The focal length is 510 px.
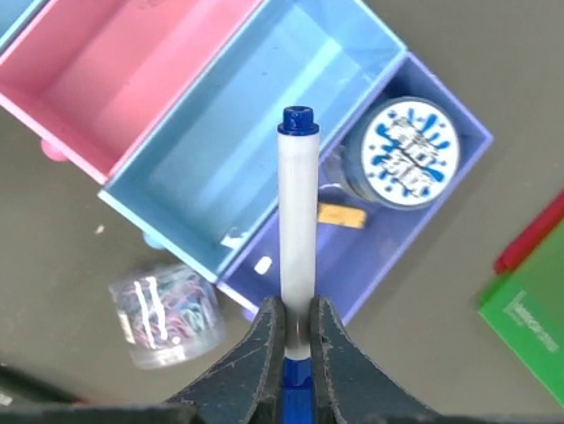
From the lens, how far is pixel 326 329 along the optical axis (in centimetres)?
11.4

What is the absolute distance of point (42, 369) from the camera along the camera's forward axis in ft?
1.114

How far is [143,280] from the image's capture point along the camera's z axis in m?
0.305

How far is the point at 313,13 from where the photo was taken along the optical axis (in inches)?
13.10

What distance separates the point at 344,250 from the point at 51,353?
0.680 ft

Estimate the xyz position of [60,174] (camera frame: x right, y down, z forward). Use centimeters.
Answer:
(-13.9, -2.3, 33.2)

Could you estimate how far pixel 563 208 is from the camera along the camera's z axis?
38.5 cm

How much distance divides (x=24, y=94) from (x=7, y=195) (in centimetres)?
7.2

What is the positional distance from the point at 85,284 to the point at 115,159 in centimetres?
8.4

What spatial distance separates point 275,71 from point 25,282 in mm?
210

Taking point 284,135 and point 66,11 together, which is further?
point 66,11

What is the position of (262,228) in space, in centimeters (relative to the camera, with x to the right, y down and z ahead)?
(-1.0, 0.9, 27.9)

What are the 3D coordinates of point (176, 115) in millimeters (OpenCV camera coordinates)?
(-59, -54, 297)

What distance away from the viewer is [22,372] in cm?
33.8

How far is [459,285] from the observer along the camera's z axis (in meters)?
0.382

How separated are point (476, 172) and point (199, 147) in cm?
20.2

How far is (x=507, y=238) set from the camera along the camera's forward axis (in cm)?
38.5

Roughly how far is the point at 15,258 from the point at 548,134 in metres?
0.387

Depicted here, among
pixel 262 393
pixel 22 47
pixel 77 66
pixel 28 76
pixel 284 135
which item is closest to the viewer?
pixel 262 393

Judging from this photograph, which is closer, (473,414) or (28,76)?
(28,76)

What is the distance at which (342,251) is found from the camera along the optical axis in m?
0.360

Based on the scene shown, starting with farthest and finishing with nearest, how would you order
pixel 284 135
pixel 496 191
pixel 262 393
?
pixel 496 191 → pixel 284 135 → pixel 262 393
